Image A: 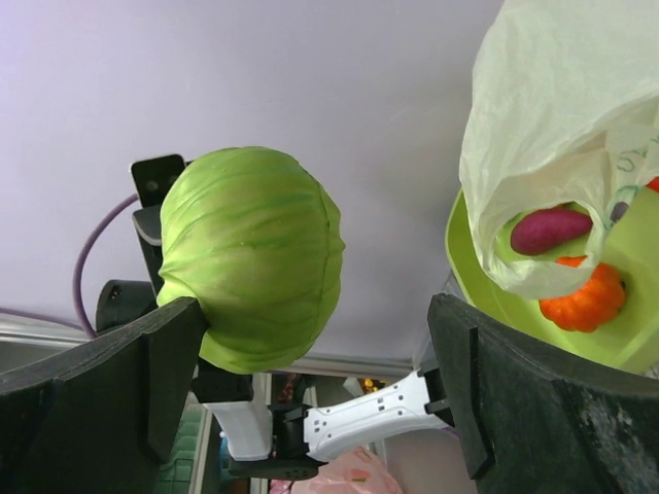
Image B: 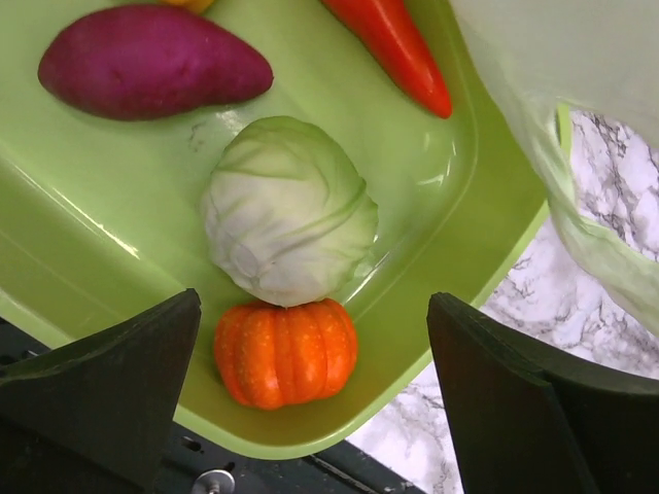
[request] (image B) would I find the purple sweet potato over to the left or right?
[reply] Left
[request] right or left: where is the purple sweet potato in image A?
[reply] Right
